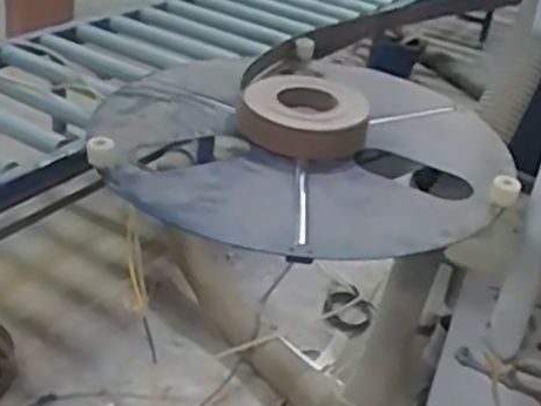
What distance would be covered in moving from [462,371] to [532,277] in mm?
531

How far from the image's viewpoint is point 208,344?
2582 mm

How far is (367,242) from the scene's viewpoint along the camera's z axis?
1.09 meters

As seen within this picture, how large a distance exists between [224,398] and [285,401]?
0.17 m

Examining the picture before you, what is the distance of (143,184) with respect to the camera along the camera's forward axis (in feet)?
3.90

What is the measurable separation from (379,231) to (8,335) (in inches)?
56.80

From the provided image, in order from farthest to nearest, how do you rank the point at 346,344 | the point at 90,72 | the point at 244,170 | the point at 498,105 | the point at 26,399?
1. the point at 90,72
2. the point at 346,344
3. the point at 26,399
4. the point at 498,105
5. the point at 244,170

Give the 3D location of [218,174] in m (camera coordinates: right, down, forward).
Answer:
(-0.082, -0.046, 1.214)

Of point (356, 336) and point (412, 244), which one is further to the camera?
point (356, 336)

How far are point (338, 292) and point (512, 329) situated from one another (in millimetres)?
1119

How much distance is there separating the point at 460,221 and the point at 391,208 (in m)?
0.10

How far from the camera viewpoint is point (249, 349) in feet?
7.10

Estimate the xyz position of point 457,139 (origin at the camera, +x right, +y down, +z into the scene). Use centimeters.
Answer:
(36.2, -12.4, 148.5)

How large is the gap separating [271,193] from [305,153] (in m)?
0.12

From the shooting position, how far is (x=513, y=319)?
4.524 ft

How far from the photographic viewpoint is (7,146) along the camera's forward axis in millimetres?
2653

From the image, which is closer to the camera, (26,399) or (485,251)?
(485,251)

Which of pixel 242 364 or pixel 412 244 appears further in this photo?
pixel 242 364

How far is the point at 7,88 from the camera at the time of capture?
2.46m

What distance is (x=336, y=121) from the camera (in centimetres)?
128.7

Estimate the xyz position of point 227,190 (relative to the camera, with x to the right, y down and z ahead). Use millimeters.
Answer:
(-67, -19, 1178)

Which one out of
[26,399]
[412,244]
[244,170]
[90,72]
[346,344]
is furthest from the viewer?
[90,72]

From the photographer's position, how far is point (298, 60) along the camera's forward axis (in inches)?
63.81
